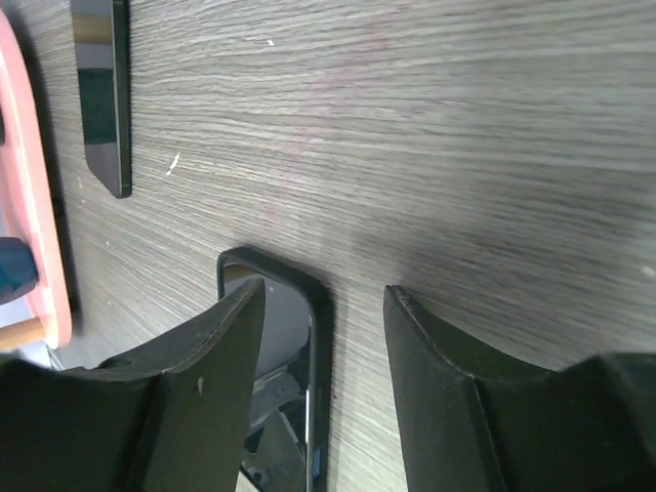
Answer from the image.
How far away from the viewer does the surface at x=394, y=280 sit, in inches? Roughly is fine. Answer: 6 in
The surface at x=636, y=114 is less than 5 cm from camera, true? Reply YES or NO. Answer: NO
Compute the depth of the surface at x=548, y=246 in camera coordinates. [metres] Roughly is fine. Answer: 0.11 m
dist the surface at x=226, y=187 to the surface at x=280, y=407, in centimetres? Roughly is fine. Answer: 12 cm
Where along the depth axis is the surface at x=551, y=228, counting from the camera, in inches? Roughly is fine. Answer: 4 in
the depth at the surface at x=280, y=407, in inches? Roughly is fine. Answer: 8 in
